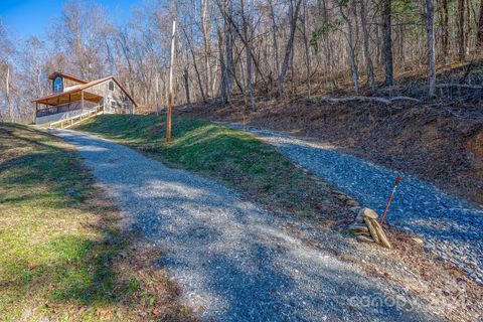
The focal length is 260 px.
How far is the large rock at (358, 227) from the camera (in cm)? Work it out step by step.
Endpoints: (348, 228), (367, 228)
Actual span ~ 36.7 cm
Apparent span = 367 - 348 = 19 px
Distance from the camera = focal length * actual span / apparent span = 260 * 36.7 / 19 = 502.2 cm
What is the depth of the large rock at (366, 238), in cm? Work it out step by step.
Endpoints: (356, 237), (374, 240)
Actual span ~ 33.8 cm
Apparent span = sqrt((374 - 356)**2 + (240 - 237)**2) = 18 px
Distance from the camera = focal length * actual span / apparent span = 260 * 33.8 / 18 = 488.2 cm
